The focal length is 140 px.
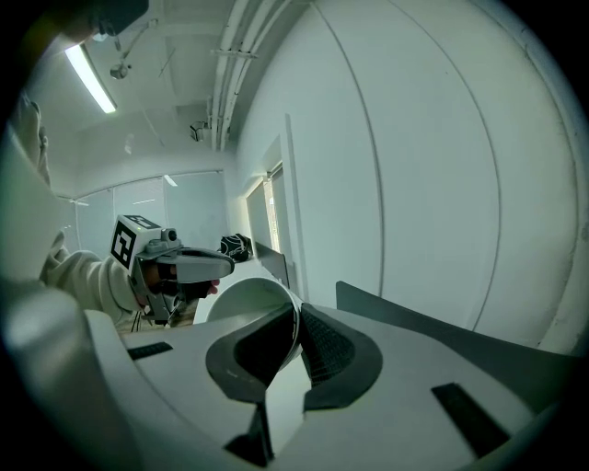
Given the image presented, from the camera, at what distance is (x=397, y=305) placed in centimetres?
25.4

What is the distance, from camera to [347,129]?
1.330 ft

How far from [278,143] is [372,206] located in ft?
3.033

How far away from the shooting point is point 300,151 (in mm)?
669

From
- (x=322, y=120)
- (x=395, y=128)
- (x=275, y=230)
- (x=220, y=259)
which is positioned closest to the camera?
(x=220, y=259)

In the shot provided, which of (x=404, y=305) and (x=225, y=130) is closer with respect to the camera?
(x=404, y=305)

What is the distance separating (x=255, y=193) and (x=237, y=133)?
1.435m

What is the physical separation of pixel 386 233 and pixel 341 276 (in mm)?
269

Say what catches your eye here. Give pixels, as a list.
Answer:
- white paper cup [247, 304]

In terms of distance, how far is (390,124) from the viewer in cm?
28.3

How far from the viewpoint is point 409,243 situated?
319mm

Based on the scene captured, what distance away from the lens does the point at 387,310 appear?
0.274 m

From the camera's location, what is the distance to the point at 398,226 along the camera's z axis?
33.8cm

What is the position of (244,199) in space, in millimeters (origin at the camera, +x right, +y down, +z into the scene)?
(-1120, -861, 2758)

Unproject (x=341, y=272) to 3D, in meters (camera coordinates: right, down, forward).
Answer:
(0.185, 0.137, 0.560)

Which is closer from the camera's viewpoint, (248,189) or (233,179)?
(248,189)

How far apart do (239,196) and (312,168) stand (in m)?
2.459

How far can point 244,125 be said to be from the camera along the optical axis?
1.738 m
